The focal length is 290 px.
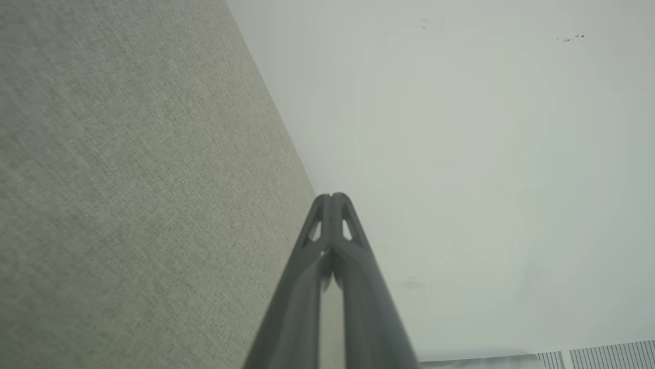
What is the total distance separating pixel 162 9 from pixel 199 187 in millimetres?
144

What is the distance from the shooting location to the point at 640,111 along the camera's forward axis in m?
0.54

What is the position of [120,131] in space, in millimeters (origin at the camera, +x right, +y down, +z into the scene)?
(-120, -31, 171)

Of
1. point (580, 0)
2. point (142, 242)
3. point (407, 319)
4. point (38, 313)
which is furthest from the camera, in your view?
point (407, 319)

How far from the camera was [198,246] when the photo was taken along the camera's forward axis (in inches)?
8.18

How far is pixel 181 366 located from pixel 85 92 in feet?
0.54

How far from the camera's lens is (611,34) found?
47.2cm

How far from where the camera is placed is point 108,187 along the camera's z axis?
6.22 inches

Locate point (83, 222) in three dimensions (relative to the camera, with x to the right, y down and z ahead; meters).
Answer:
(-0.118, 0.018, 0.143)

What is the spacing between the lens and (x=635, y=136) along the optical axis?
570mm

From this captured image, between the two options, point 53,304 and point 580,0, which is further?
point 580,0

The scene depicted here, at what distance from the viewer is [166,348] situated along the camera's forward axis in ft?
0.56

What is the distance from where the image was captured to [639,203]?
660 millimetres

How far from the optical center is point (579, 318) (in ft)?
2.90

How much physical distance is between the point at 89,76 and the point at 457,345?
51.83 inches

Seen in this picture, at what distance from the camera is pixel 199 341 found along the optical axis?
0.19m

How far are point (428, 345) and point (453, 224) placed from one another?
0.63 metres

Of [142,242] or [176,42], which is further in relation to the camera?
[176,42]

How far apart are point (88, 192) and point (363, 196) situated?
624 mm

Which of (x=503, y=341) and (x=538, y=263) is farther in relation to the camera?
(x=503, y=341)

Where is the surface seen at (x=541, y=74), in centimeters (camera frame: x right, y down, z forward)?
(41.6, -21.4, 52.8)

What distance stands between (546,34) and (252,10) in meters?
0.54

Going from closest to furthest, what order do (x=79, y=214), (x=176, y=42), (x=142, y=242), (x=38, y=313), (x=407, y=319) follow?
(x=38, y=313)
(x=79, y=214)
(x=142, y=242)
(x=176, y=42)
(x=407, y=319)
